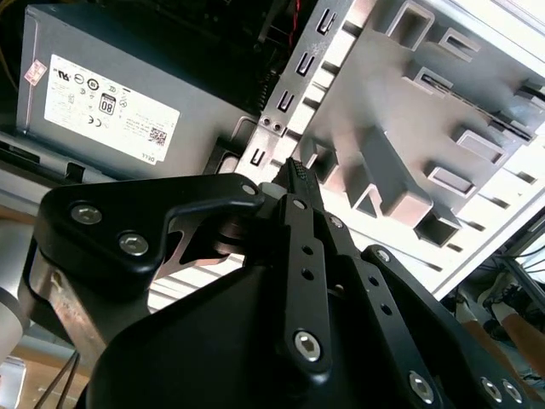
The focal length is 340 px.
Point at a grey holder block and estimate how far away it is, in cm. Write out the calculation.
Location: (439, 225)
Opposite edges: (427, 241), (451, 211)
Size in the image = √((451 - 427)² + (241 - 211)²) = 38 px
True size ≈ 4.4 cm
Distance = focal length · true size / size in the image = 340 · 4.4 / 38 = 39.4 cm
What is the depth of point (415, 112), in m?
0.349
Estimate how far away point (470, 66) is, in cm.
32.3
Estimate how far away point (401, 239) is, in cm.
44.4
